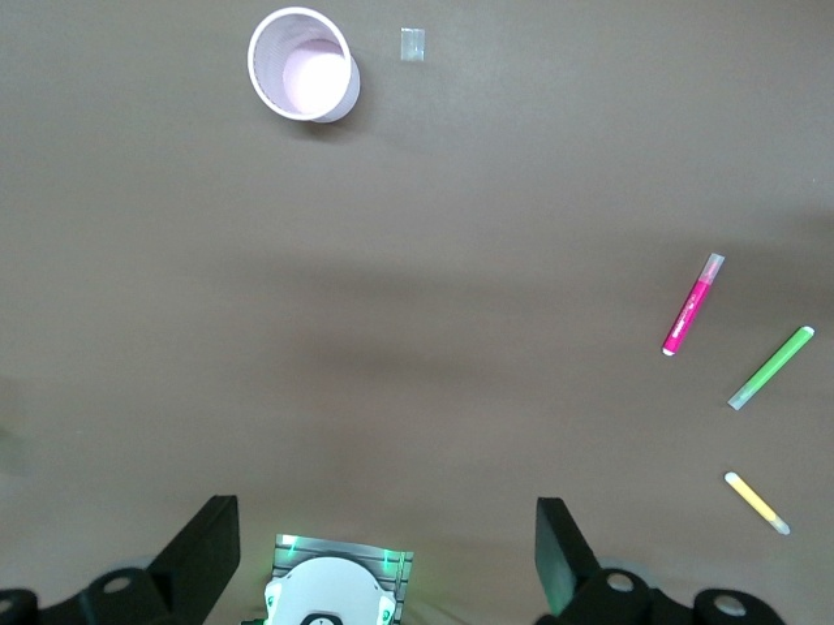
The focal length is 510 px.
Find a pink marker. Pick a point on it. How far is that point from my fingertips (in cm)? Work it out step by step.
Where the fingertips would meet: pixel (389, 508), depth ≈ 16.4 cm
Pink marker: pixel (692, 305), depth ≈ 59.7 cm
Forward = object depth - fingertip depth = 59.7 - 16.4 = 43.3 cm
Right of the fingertips ≈ 33.3 cm
Down from the fingertips ≈ -7.7 cm
Straight-line distance = √(forward² + right² + down²) = √(43.3² + 33.3² + (-7.7)²) = 55.2 cm
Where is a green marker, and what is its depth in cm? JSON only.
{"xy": [772, 366], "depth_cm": 62.1}
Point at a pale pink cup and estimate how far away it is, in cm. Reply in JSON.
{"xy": [302, 64], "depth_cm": 51.9}
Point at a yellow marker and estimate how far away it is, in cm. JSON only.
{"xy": [759, 504], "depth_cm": 68.3}
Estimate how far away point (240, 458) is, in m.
0.667
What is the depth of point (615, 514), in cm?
69.7
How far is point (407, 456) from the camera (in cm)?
66.7
